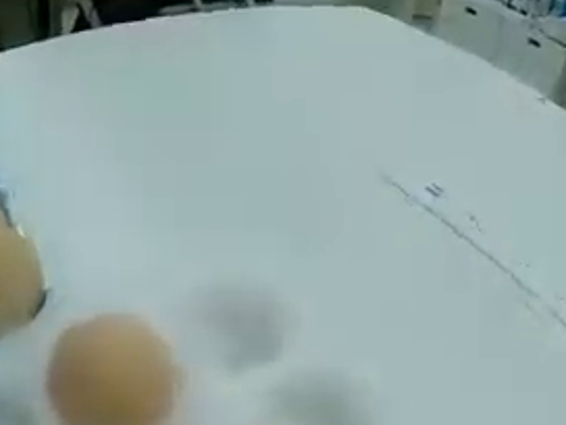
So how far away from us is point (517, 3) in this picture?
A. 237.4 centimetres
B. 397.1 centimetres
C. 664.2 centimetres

B

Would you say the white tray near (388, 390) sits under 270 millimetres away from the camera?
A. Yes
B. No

A

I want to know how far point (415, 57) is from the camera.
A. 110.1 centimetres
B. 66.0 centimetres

B

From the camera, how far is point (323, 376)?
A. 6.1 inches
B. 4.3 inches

A

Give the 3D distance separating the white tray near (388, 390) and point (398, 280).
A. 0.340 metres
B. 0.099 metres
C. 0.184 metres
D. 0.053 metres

B

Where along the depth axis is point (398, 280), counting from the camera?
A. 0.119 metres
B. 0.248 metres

B

